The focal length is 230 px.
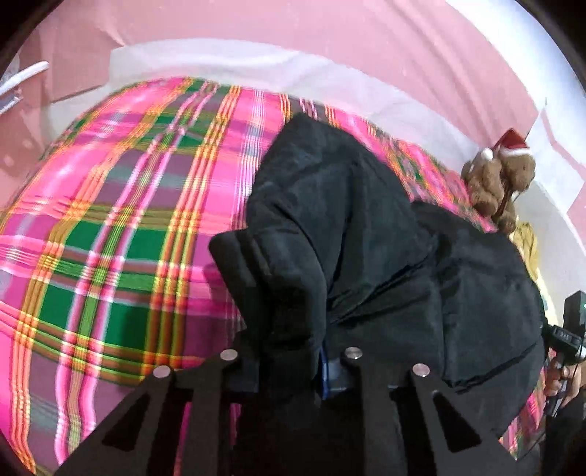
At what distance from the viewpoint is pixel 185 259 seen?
18.0 cm

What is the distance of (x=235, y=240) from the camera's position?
0.11 meters

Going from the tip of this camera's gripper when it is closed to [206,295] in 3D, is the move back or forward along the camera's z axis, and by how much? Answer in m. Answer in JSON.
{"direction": "forward", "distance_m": 0.038}

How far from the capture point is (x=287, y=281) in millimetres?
90

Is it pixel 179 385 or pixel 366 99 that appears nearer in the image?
pixel 179 385

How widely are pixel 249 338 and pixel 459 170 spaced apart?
3.602ft

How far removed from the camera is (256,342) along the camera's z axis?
0.09 metres

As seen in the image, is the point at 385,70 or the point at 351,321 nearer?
the point at 351,321

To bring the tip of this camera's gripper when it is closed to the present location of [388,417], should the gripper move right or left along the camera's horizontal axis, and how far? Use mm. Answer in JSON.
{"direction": "right", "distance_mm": 27}

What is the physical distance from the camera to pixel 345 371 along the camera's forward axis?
72mm

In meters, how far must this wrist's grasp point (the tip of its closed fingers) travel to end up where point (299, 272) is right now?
0.05

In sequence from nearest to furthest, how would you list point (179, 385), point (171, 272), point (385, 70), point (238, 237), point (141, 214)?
point (179, 385) → point (238, 237) → point (171, 272) → point (141, 214) → point (385, 70)

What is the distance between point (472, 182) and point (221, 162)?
927mm

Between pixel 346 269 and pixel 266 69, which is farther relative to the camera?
pixel 266 69

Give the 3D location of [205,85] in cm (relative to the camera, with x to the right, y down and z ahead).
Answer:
(-21.8, -42.9, 43.7)

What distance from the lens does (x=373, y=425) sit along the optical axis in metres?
0.04

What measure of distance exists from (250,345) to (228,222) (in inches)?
6.25

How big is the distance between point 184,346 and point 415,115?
34.04 inches

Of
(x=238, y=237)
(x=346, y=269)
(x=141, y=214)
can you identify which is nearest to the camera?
(x=238, y=237)

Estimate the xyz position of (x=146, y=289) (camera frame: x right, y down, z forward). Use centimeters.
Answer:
(-11.3, 3.0, 15.1)

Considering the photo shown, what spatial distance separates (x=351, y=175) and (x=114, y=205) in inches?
9.18

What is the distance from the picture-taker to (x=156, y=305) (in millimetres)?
147

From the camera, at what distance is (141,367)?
11.5 centimetres

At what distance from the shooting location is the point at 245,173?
282 millimetres

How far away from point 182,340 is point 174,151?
0.822ft

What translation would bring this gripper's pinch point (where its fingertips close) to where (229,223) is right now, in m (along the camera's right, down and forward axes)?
(-0.060, -0.063, 0.091)

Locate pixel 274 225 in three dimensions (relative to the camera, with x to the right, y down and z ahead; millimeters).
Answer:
(-7, -12, 109)
